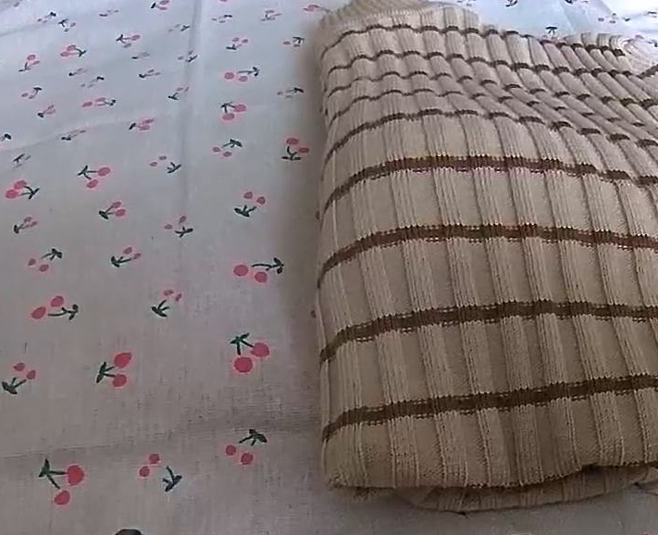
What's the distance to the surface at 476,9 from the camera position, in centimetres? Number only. 42.5
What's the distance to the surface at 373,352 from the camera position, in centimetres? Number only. 19.4
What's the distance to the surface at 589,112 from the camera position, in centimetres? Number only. 27.0
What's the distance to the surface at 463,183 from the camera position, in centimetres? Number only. 21.7
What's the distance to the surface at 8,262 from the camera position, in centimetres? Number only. 26.3
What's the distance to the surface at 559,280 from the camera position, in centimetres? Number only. 20.2
